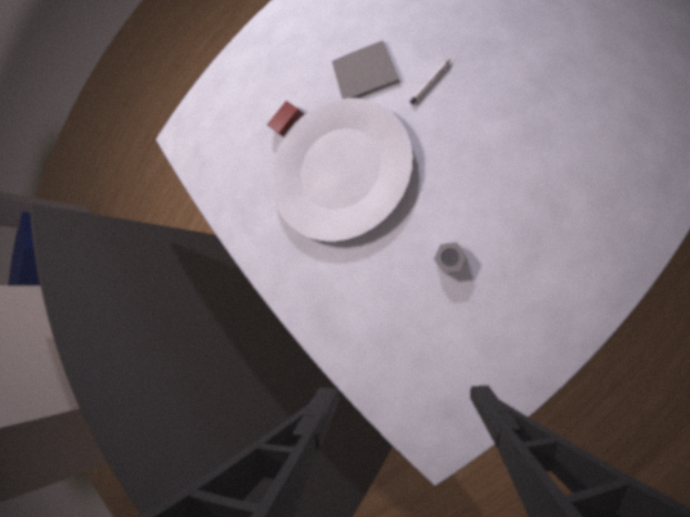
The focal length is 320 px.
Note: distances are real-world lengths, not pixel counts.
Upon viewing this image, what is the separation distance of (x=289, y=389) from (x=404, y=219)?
58.0 cm

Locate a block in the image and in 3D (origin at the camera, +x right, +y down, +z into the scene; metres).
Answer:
(285,118), at (-0.106, -0.238, 0.516)

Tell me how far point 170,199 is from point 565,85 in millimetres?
1960

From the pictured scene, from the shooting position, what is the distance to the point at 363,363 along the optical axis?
0.46m

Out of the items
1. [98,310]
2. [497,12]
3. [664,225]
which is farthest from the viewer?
[98,310]

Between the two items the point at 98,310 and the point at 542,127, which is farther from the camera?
the point at 98,310

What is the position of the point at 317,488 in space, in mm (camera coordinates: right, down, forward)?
(-72, 487, 570)

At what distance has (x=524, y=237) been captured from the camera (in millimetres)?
389

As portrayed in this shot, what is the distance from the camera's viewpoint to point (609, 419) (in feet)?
2.75

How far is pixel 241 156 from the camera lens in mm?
581

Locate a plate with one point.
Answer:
[341, 169]

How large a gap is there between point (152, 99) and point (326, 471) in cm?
261.5

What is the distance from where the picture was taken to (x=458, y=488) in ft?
3.42

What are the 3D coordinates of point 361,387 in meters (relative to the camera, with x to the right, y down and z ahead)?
(0.022, 0.195, 0.462)

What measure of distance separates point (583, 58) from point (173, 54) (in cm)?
271.9

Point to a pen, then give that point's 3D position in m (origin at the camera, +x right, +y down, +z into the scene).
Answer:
(429, 82), at (0.125, -0.277, 0.445)

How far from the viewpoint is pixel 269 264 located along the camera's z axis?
21.11 inches

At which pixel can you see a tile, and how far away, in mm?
[364, 71], 488 mm

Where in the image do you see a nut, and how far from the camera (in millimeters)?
[443,250], 411 millimeters

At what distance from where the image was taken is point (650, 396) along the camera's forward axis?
772mm

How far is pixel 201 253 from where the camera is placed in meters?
1.01
